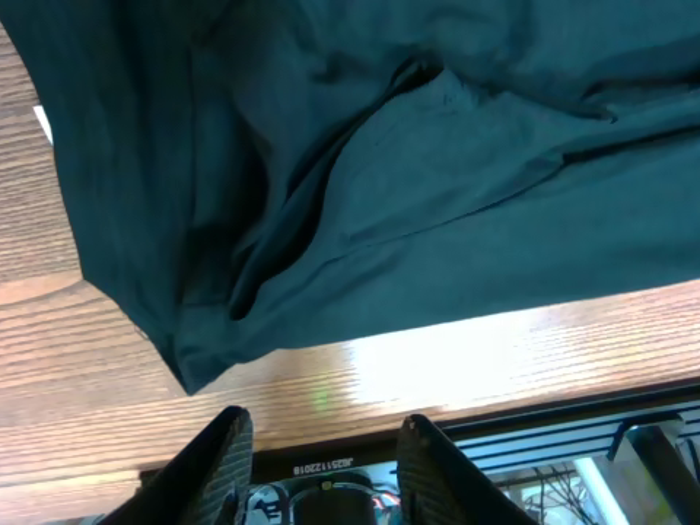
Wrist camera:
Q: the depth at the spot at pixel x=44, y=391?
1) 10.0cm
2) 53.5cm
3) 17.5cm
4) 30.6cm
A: 4
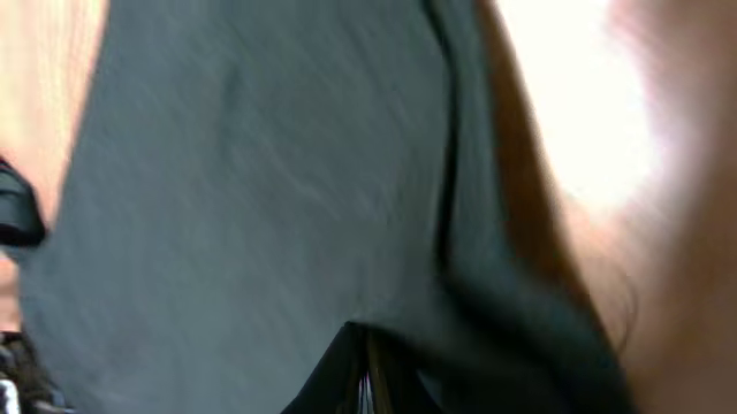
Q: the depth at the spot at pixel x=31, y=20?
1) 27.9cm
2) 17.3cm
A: 2
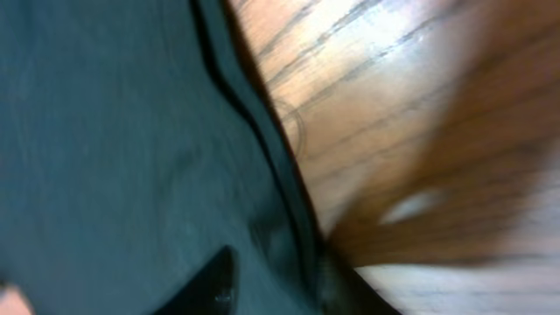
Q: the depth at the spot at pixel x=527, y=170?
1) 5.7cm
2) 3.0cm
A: 1
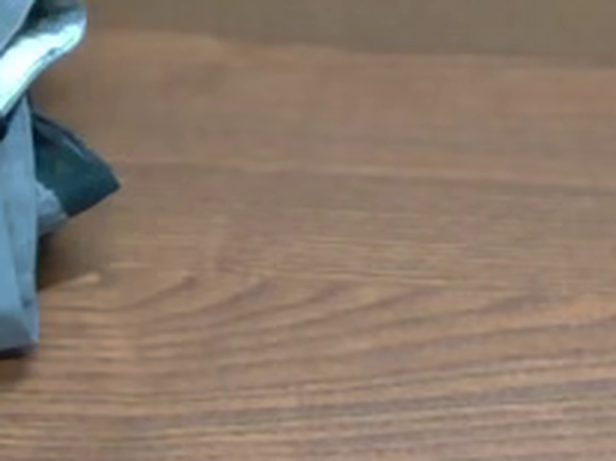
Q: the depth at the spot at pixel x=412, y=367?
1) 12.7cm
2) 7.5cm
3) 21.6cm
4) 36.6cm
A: 4
